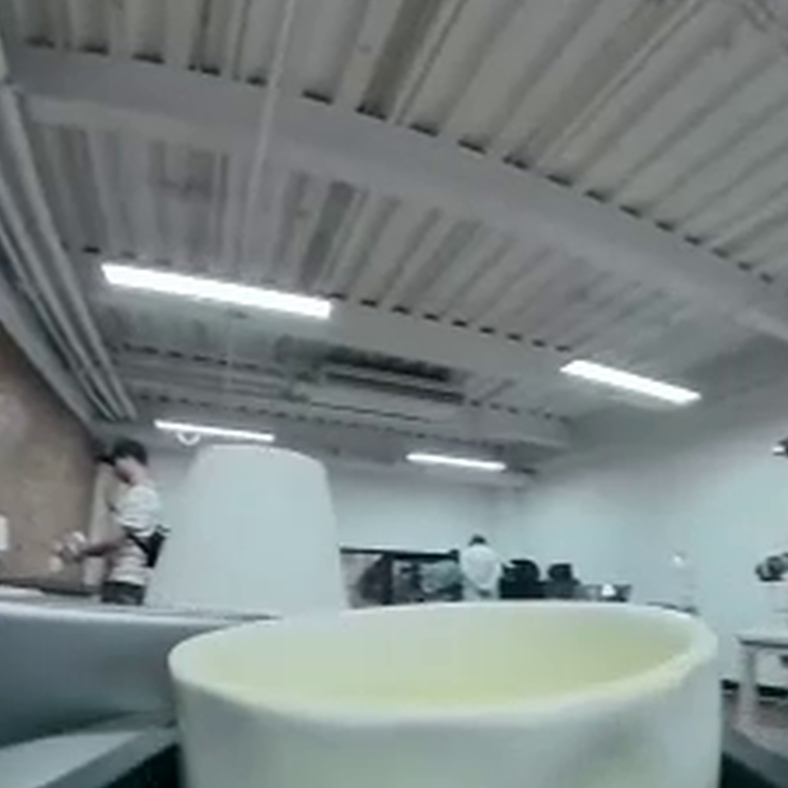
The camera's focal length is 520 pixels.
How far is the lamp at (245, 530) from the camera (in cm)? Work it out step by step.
Actual size ≈ 15.9 cm
Edges: (169, 530), (334, 530)
Size in pixels = 334 - 169 = 165 px
Distance from the camera = focal length * actual size / size in pixels = 520 * 15.9 / 165 = 50.1 cm
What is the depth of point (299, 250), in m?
2.98
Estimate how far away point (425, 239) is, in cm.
286.4
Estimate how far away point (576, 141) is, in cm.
211.3
